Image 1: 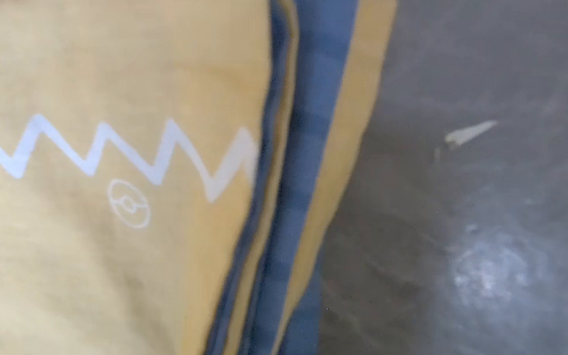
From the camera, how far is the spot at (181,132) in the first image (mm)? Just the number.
77
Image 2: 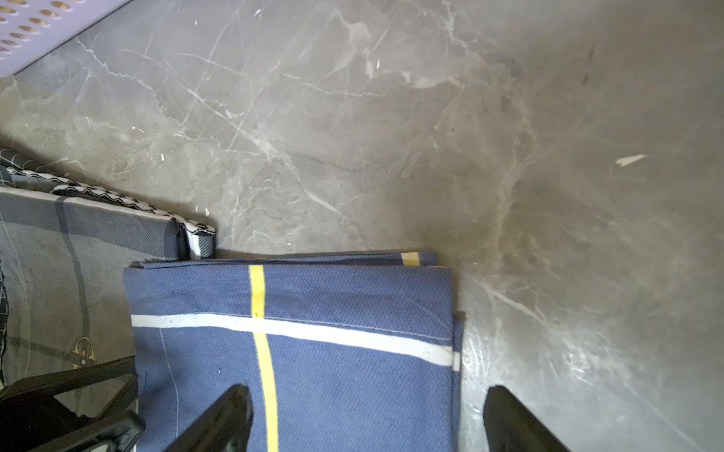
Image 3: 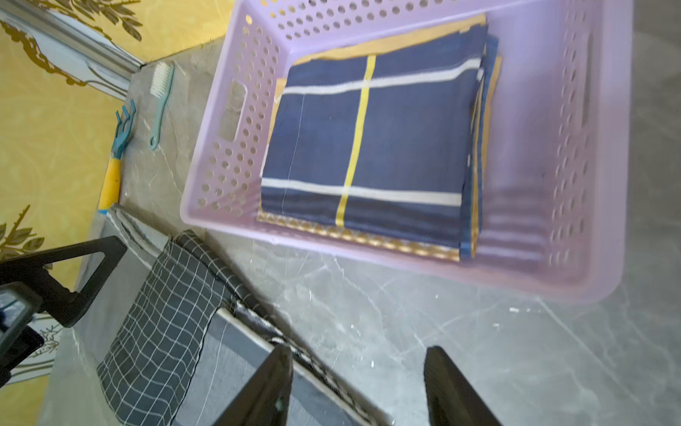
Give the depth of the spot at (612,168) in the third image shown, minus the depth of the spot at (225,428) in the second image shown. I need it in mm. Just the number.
42
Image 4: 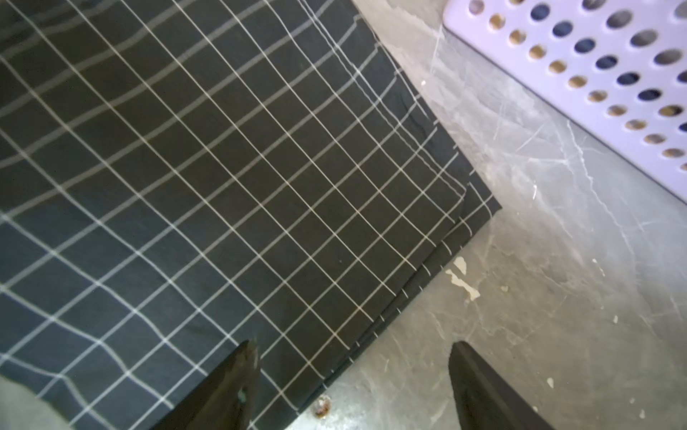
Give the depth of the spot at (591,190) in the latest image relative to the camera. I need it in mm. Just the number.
159
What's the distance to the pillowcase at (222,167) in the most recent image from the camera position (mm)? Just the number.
124
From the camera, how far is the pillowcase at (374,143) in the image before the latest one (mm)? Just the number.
230
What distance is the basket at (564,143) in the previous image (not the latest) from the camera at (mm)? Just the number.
187
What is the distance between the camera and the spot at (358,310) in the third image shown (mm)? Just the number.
249
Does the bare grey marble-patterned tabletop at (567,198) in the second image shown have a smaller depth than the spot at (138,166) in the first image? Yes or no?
no
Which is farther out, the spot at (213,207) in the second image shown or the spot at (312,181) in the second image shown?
spot at (213,207) in the second image shown
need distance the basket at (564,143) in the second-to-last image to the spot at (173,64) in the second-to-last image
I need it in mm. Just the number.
643
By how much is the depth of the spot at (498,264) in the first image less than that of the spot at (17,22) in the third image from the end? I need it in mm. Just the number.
111
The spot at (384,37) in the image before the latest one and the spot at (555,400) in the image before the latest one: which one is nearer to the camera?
spot at (555,400) in the image before the latest one
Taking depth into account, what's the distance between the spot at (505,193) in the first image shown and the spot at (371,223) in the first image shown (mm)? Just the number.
25
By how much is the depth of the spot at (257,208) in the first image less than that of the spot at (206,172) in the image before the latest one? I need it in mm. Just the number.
206
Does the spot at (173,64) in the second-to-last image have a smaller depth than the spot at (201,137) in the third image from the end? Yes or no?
no
